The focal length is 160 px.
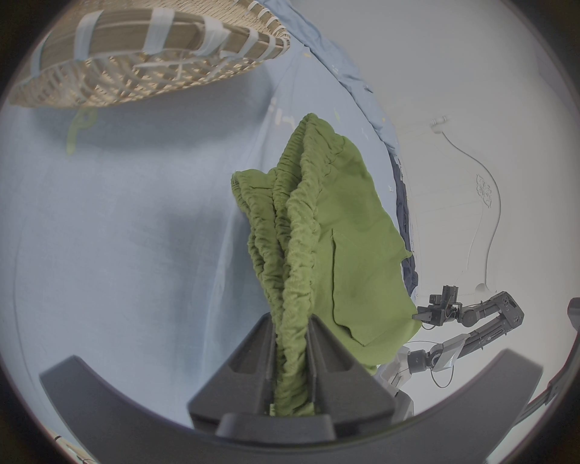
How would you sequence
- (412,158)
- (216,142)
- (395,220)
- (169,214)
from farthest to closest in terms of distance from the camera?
(412,158) > (395,220) > (216,142) > (169,214)

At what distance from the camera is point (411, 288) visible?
600 millimetres

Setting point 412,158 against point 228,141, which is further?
point 412,158

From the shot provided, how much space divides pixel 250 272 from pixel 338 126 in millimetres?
338

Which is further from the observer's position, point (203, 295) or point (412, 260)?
point (412, 260)

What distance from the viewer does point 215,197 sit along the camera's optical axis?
0.103m

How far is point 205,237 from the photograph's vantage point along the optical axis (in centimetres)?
9.5

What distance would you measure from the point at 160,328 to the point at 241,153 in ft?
0.458

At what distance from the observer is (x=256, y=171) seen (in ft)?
0.356

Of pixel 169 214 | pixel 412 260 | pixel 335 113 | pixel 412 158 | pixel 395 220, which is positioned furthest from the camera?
pixel 412 158

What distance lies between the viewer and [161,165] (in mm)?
79

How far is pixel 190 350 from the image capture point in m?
0.074

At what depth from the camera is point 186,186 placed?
3.54 inches

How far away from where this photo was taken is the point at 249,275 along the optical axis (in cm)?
11.4

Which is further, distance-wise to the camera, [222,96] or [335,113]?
[335,113]

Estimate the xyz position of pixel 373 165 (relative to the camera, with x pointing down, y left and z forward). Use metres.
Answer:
(-0.205, -0.256, 0.424)

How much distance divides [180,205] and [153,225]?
2.1 centimetres

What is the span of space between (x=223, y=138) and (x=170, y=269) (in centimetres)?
10.6

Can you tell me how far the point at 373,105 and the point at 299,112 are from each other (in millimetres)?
657

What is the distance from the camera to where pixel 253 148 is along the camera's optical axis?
0.430 ft

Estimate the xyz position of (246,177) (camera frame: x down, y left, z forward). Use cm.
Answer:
(-3.9, 3.0, 10.6)

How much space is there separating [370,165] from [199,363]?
509mm

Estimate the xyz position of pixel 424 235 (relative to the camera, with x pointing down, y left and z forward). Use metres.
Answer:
(0.023, -0.863, 0.809)
